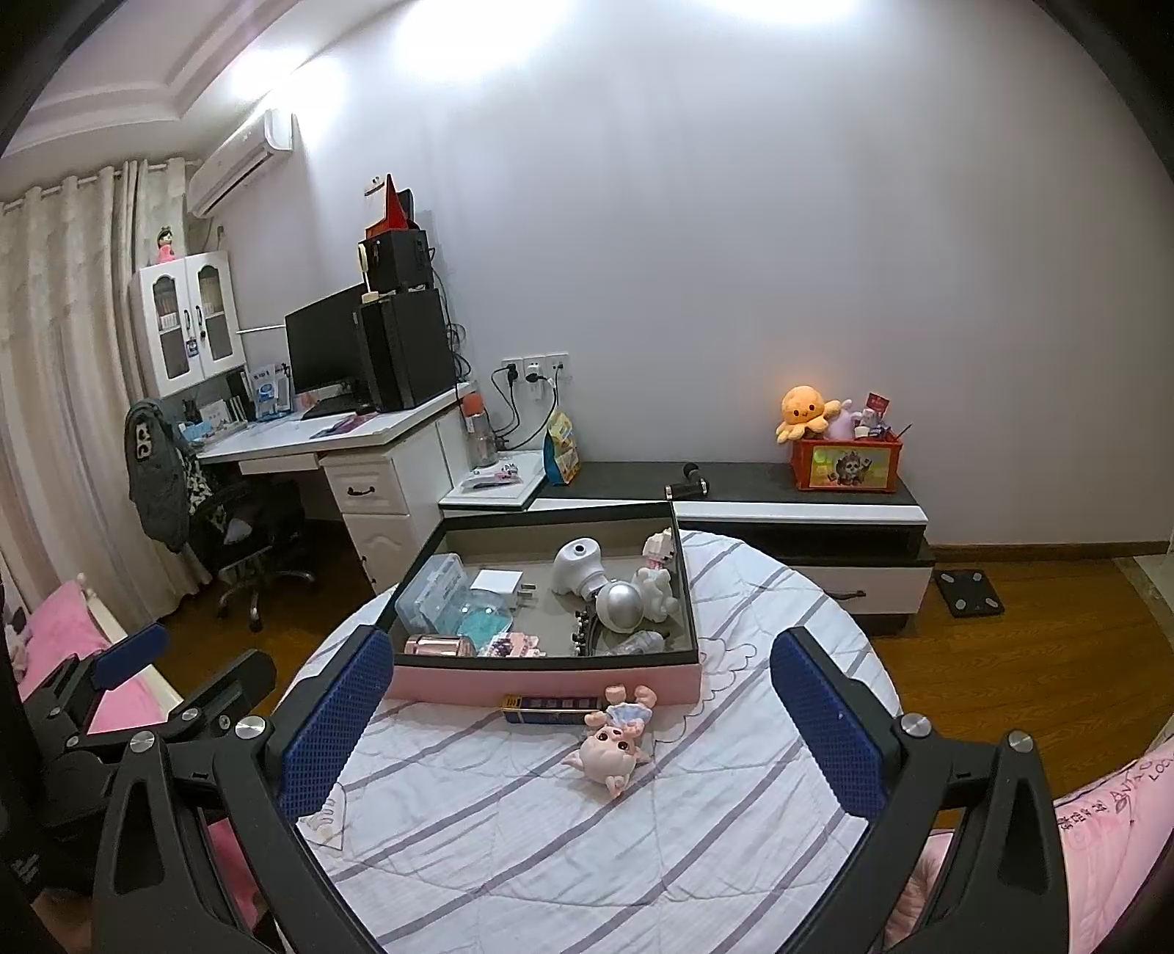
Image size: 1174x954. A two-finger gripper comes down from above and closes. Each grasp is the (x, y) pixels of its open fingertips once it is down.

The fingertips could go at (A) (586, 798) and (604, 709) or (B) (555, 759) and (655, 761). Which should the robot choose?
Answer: B

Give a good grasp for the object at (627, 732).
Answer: [[575, 729], [657, 757]]

